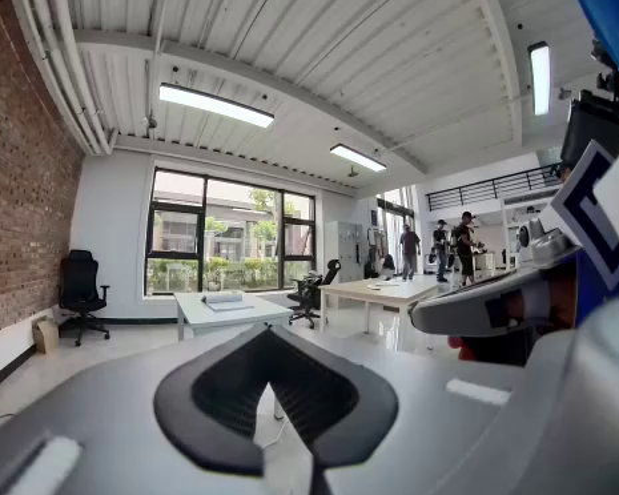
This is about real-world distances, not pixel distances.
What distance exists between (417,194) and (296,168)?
3.76 metres

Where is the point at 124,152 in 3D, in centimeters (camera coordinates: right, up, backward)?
(-281.9, 147.0, -207.3)

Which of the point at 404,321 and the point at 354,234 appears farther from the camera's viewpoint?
the point at 354,234

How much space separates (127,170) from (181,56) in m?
2.15

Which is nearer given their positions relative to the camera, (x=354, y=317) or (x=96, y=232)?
(x=96, y=232)

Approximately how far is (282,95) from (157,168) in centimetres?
252.1

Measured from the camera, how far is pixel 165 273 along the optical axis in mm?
2730

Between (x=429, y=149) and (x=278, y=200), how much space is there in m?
3.12

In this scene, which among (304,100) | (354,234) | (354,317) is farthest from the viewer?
(354,234)

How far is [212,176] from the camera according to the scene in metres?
3.30

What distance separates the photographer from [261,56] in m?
1.36

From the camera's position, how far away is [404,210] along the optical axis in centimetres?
584.1

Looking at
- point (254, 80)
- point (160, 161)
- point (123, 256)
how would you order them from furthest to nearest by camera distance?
point (160, 161), point (123, 256), point (254, 80)

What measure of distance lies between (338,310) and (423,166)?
3.44 meters

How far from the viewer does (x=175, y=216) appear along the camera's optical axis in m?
2.84

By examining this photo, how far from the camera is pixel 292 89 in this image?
1.73 metres

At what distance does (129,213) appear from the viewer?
7.181 ft

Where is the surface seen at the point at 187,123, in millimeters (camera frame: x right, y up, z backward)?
(-1617, 1718, -2100)

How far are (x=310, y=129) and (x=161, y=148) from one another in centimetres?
235.8

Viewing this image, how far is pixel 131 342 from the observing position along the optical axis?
1.67 m

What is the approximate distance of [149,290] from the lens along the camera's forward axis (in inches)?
100.06

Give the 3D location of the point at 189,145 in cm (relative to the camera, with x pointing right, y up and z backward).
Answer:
(-191.8, 168.4, -265.4)

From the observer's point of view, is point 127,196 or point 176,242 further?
point 176,242
